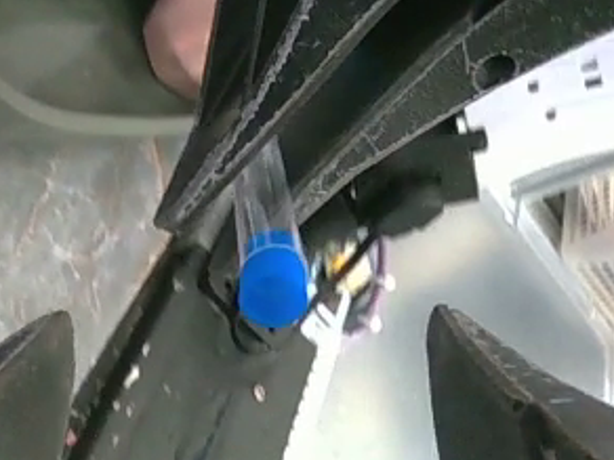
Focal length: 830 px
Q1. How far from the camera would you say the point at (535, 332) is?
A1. about 79.9 cm

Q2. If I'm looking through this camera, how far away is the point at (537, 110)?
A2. about 44.2 cm

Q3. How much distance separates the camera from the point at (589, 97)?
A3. about 43.5 cm

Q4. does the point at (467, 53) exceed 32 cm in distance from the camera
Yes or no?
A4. no

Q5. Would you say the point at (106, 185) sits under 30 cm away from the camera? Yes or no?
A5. no

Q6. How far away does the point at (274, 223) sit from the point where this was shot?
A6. about 16.5 cm

